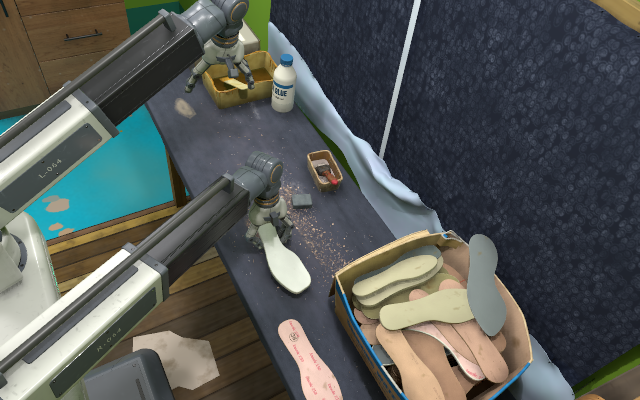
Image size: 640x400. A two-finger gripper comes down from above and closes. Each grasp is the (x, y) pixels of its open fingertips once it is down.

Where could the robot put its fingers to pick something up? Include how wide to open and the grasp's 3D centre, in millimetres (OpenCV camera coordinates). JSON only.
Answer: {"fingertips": [[288, 206], [313, 199]], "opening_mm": 76, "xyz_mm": [-54, 8, 1342]}

